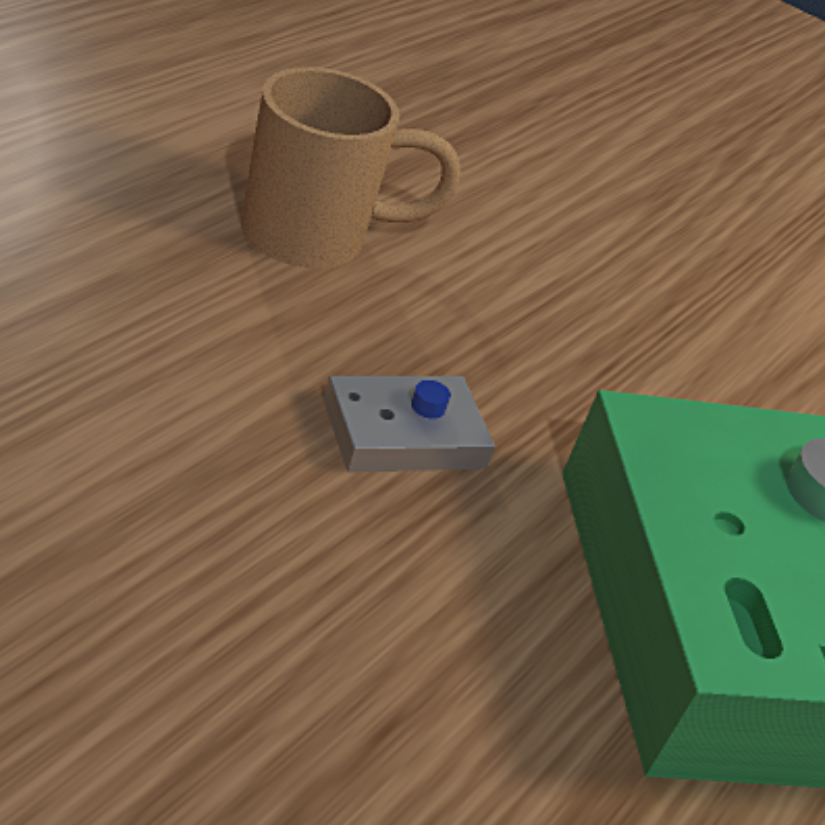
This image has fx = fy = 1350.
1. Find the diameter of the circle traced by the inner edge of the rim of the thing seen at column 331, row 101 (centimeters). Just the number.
6.3
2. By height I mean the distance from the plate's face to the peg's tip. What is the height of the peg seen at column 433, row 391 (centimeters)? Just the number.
0.9
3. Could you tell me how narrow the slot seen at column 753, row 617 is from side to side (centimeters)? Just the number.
1.6
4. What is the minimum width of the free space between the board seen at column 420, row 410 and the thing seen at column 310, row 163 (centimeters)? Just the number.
10.3
